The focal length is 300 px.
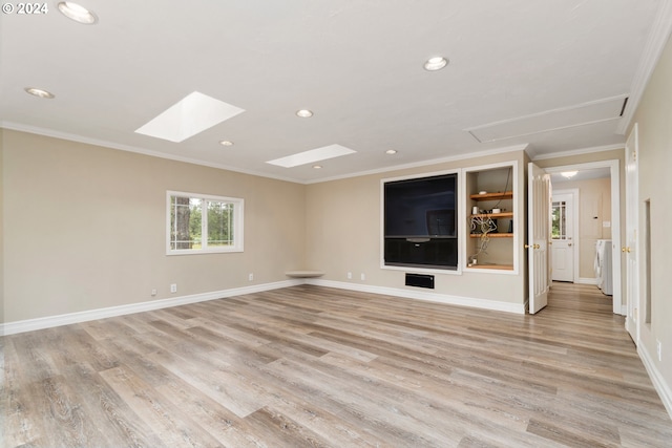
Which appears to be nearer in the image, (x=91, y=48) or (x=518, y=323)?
(x=91, y=48)

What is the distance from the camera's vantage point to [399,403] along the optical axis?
2039 mm

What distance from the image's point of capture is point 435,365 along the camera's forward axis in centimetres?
263

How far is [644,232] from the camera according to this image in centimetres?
264

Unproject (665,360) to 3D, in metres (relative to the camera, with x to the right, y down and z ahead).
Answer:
(2.22, 0.92, 2.03)

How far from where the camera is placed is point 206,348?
9.95ft

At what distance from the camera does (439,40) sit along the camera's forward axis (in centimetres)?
204

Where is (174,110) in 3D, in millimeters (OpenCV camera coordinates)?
(-2206, -1552, 4109)

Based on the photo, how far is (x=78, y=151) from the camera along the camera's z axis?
4043 millimetres

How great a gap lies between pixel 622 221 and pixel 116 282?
7.24 meters

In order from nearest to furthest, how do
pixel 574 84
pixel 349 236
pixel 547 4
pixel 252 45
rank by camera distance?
pixel 547 4, pixel 252 45, pixel 574 84, pixel 349 236

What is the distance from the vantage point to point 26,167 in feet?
12.0

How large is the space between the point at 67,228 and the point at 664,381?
6.12 meters

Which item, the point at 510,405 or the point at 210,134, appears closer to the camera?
the point at 510,405

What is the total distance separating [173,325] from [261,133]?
8.86 feet

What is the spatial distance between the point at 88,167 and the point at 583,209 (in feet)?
32.6

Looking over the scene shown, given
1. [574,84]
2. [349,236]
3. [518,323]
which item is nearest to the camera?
[574,84]

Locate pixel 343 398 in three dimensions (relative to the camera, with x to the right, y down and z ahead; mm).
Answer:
(55, 1223, 2105)

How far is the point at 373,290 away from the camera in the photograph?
19.6ft

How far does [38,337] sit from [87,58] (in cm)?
313

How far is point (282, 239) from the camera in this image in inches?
263

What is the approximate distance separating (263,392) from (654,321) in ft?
9.98

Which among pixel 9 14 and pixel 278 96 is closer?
pixel 9 14
